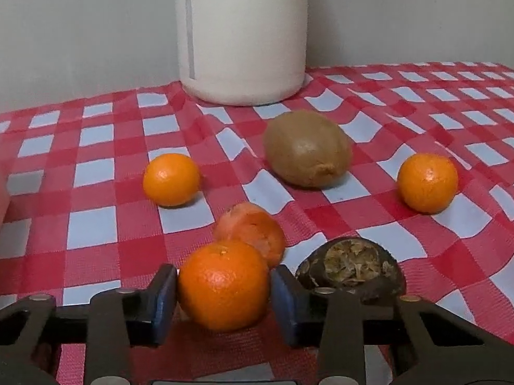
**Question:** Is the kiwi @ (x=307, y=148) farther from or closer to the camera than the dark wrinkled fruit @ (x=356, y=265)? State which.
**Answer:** farther

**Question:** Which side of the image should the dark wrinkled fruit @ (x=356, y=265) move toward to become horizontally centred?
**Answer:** left

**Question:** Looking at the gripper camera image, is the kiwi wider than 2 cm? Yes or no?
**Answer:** Yes.

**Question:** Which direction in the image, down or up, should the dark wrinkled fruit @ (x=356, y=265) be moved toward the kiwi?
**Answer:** up

